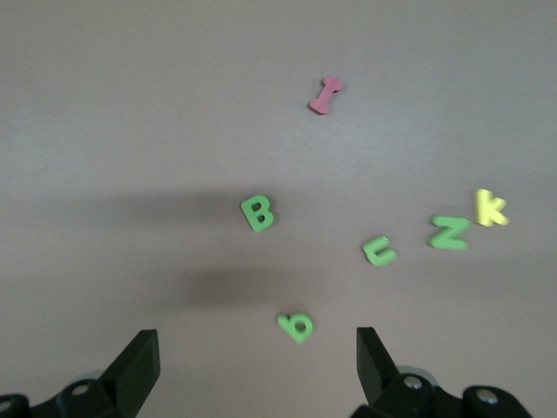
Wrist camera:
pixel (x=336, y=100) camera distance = 31 cm
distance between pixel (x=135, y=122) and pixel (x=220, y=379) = 26 cm
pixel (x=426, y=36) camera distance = 30 cm
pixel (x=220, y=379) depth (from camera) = 33 cm
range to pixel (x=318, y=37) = 30 cm
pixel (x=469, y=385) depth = 33 cm
